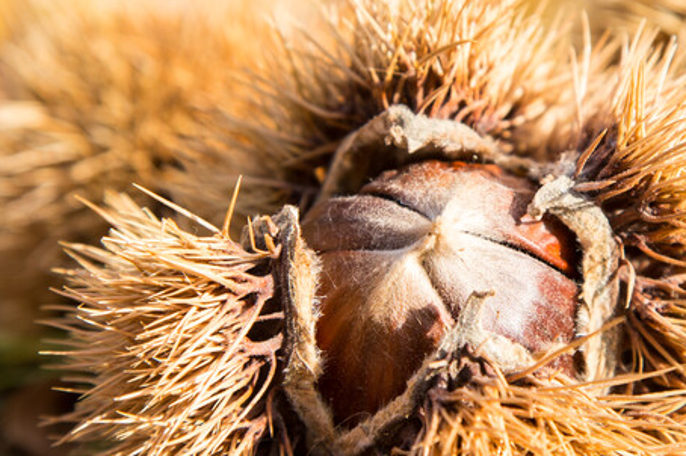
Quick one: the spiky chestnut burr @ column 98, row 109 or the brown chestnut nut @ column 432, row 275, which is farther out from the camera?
The spiky chestnut burr

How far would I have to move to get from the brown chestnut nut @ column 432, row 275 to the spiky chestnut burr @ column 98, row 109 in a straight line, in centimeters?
6.6cm

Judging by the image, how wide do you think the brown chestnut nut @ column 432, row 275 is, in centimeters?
2.5cm

